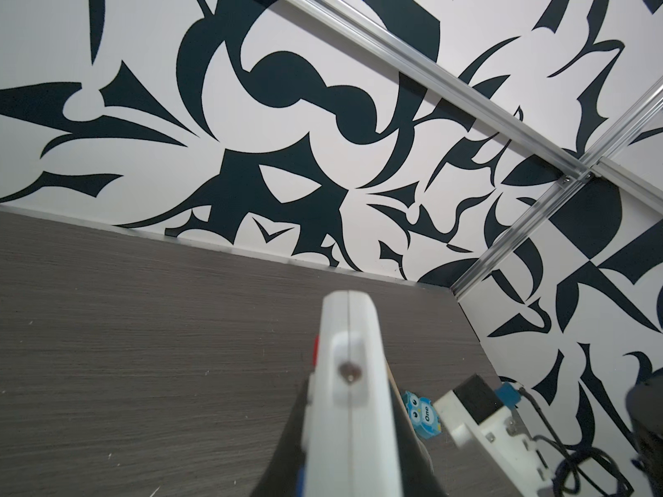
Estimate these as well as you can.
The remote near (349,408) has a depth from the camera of 0.06 meters.
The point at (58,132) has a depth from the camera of 0.39 meters.
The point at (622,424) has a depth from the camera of 0.50 meters.
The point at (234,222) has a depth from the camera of 0.55 meters.
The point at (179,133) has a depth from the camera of 0.42 meters.
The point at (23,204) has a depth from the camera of 0.45 meters.
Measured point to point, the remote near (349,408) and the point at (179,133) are 0.47 meters apart.
